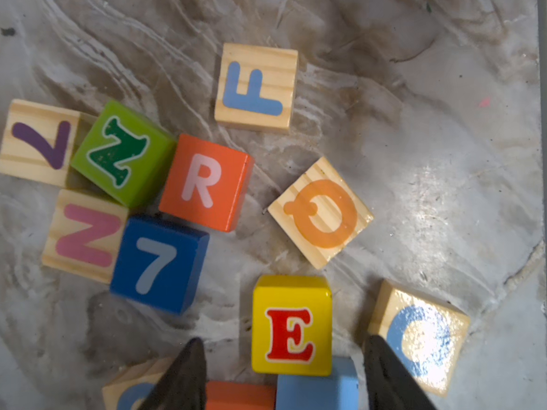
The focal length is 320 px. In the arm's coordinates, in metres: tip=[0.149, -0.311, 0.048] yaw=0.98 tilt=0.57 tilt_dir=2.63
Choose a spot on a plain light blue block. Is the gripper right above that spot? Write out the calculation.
Plain light blue block: at (317, 402)
Spot straight below the gripper: (291, 335)
Gap right in the picture ≈ 0.009 m
Gap up in the picture ≈ -0.026 m
Picture right, in the arm's axes = (cos(yaw), sin(yaw)) = (cos(0.98), sin(0.98)) = (0.557, 0.830)
Picture up, in the arm's axes = (-sin(yaw), cos(yaw)) = (-0.830, 0.557)
Move = gap right · picture right + gap up · picture up = 0.009 · (0.557, 0.830) + (-0.026) · (-0.830, 0.557) = (0.027, -0.007) m
New position = tip + move = (0.149, -0.311) + (0.027, -0.007) = (0.176, -0.318) m
Length of the move = √(0.027² + (-0.007)²) = 0.028 m
Lined up (within 0.02 m)? 0.028 ≥ 0.02, so no
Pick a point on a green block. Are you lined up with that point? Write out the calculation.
Green block: at (124, 154)
Spot straight below the gripper: (291, 335)
Gap right in the picture ≈ -0.063 m
Gap up in the picture ≈ 0.060 m
Picture right, in the arm's axes = (cos(yaw), sin(yaw)) = (cos(0.98), sin(0.98)) = (0.557, 0.830)
Picture up, in the arm's axes = (-sin(yaw), cos(yaw)) = (-0.830, 0.557)
Move = gap right · picture right + gap up · picture up = -0.063 · (0.557, 0.830) + 0.060 · (-0.830, 0.557) = (-0.085, -0.019) m
New position = tip + move = (0.149, -0.311) + (-0.085, -0.019) = (0.064, -0.330) m
Length of the move = √((-0.085)² + (-0.019)²) = 0.087 m
Lined up (within 0.02 m)? 0.087 ≥ 0.02, so no
